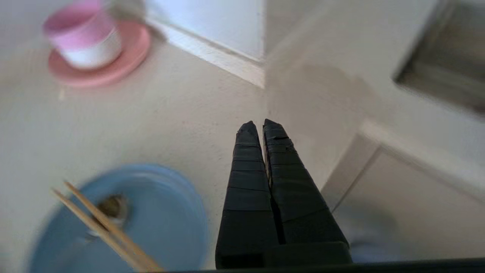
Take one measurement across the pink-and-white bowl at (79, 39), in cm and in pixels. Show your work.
True span ~ 11.6 cm
Edge pixels: (60, 54), (110, 17)
Apparent span = sqrt((110 - 60)**2 + (54 - 17)**2) = 62 px
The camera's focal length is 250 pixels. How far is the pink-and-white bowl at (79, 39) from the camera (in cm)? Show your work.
Depth = focal length * true span / apparent span = 250 * 11.6 / 62 = 46.8 cm
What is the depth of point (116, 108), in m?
0.43
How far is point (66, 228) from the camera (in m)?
0.31
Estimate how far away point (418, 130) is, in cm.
39.1
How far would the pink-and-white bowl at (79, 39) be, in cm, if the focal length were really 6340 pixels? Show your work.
Depth = focal length * true span / apparent span = 6340 * 11.6 / 62 = 1186.2 cm
